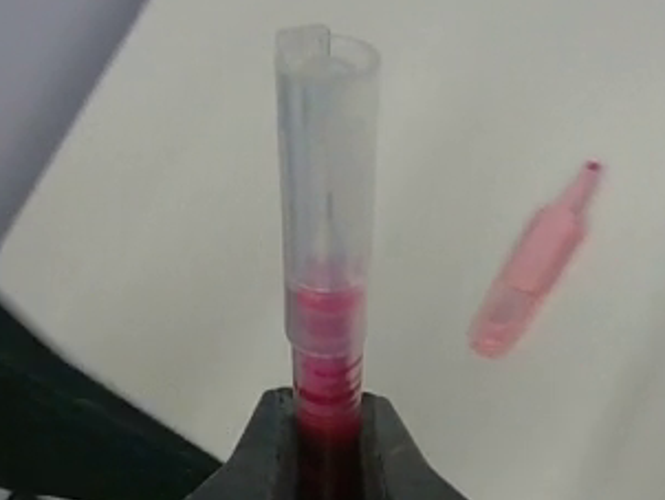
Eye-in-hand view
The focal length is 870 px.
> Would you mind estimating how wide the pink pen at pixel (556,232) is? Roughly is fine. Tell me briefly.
Close to 0.03 m.
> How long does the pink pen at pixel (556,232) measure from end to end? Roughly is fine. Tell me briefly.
About 0.12 m, I think.
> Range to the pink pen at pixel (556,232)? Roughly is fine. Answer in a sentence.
It's roughly 0.45 m from the lens.
